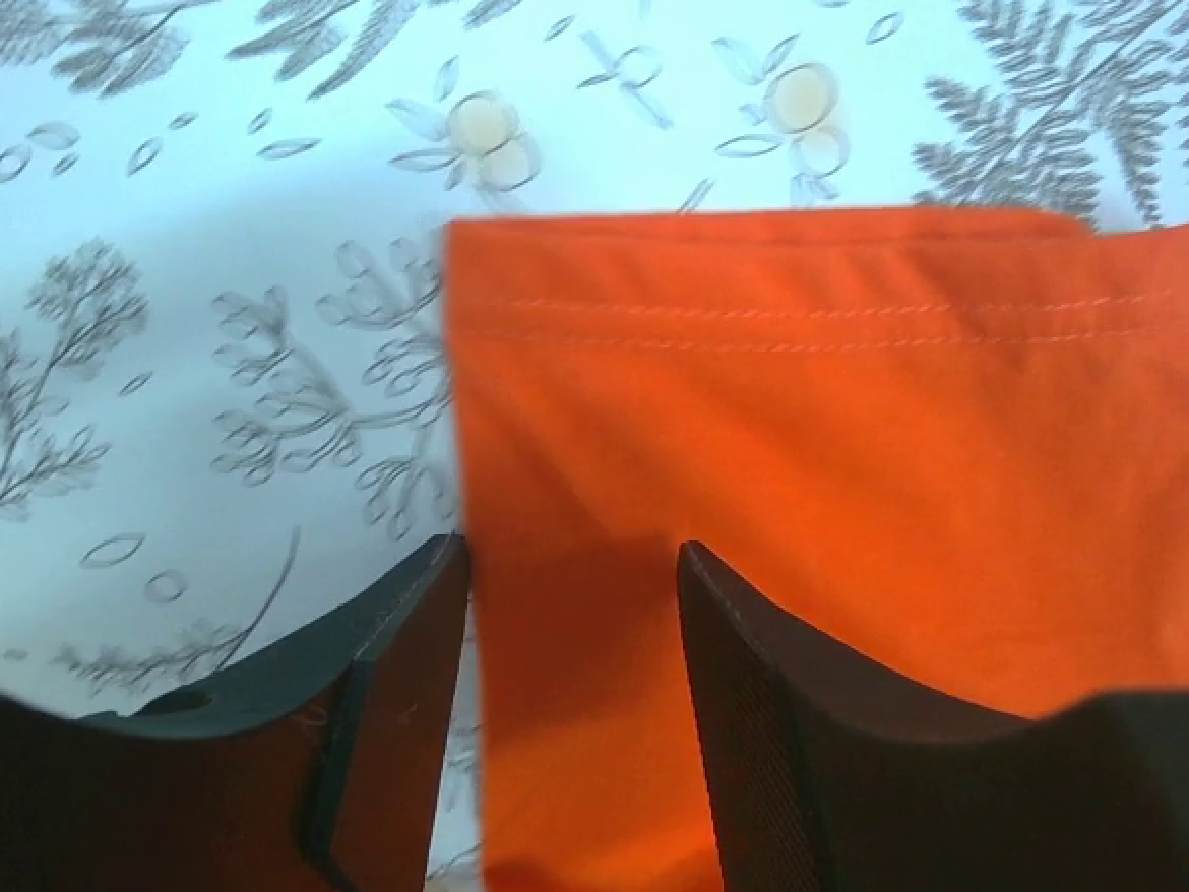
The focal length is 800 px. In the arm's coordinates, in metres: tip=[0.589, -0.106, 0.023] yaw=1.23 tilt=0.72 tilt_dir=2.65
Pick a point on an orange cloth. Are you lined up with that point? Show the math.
Orange cloth: at (948, 429)
Going straight down, the gripper lands at: (563, 547)
Offset right in the image ~ 0.076 m
Offset up in the image ~ 0.023 m
Image right, in the arm's axes = (cos(yaw), sin(yaw)) = (cos(1.23), sin(1.23)) = (0.334, 0.942)
Image up, in the arm's axes = (-sin(yaw), cos(yaw)) = (-0.942, 0.334)
Move = offset right * image right + offset up * image up = 0.076 * (0.334, 0.942) + 0.023 * (-0.942, 0.334) = (0.004, 0.079) m
Goal = tip + move = (0.589, -0.106) + (0.004, 0.079) = (0.593, -0.027) m
Distance to move = sqrt(0.004**2 + 0.079**2) = 0.079 m
Lined up (within 0.02 m)? 0.079 >= 0.02, so no
